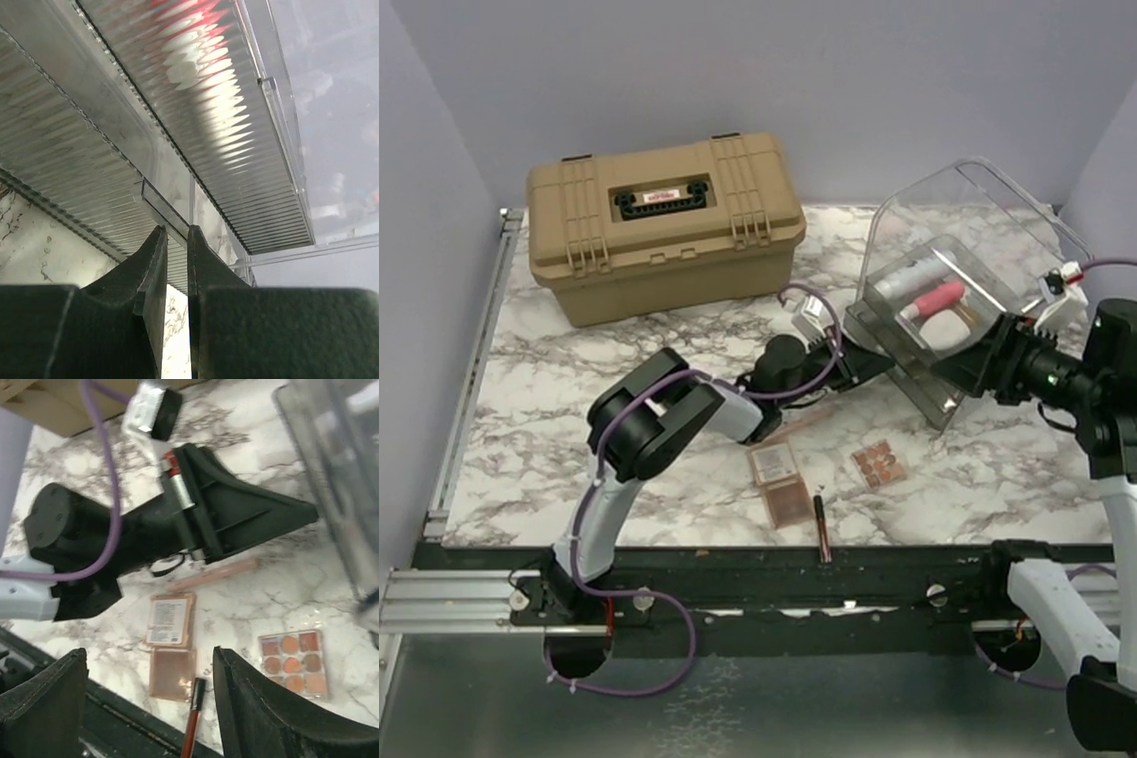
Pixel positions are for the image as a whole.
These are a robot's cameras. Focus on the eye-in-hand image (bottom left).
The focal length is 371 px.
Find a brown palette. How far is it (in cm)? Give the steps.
Location: (172, 674)
Opposite edges: (171, 699), (173, 649)
Size in pixels = sqrt((173 - 171)**2 + (699 - 649)**2) = 50 px
Physical size ~ 6.5 cm
Depth = focal length * physical size / size in pixels = 371 * 6.5 / 50 = 48.2 cm
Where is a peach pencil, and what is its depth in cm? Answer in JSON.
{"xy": [215, 574], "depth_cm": 46.0}
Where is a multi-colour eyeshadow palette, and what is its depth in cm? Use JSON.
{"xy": [293, 660], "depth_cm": 38.7}
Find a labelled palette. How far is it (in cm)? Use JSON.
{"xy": [170, 619], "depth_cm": 48.0}
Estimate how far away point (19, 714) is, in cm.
8.3
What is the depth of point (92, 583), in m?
0.374
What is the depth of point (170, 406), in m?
0.309
